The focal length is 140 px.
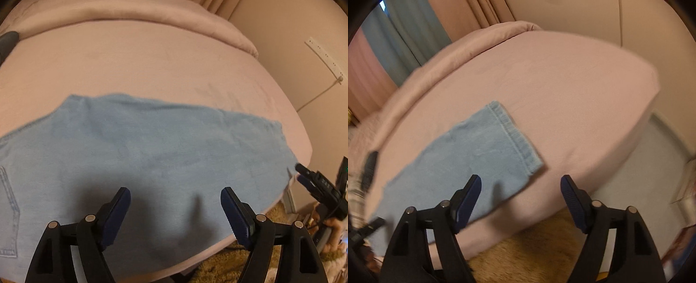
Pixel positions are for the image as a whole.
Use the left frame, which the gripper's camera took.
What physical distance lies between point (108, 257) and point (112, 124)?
156 millimetres

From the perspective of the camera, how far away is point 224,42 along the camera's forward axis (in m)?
0.57

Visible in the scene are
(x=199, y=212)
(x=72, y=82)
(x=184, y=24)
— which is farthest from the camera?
(x=184, y=24)

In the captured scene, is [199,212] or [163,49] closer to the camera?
[199,212]

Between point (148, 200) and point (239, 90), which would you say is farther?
point (239, 90)

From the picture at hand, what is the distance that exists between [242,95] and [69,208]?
413mm

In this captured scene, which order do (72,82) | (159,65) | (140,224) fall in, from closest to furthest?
(140,224) < (72,82) < (159,65)

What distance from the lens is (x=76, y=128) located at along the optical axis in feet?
0.49

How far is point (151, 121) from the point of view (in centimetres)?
19.9

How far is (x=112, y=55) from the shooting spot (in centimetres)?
26.7

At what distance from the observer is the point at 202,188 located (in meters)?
0.18

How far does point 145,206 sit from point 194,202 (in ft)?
0.19

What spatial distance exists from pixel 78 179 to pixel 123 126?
0.09 m

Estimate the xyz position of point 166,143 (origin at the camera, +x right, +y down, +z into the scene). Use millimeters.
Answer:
(-9, 2, 191)

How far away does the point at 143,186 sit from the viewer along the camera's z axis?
0.500 feet

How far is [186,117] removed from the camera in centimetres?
22.8

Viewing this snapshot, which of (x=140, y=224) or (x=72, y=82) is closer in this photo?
(x=140, y=224)

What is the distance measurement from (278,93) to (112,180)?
649 millimetres

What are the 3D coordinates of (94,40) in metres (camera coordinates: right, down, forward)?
(-0.221, -0.282, 0.286)

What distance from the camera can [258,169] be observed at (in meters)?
0.23

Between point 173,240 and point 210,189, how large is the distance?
8.2cm

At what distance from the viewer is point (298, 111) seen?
73.9cm

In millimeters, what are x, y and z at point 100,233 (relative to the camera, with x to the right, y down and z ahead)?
(-40, 49, 60)
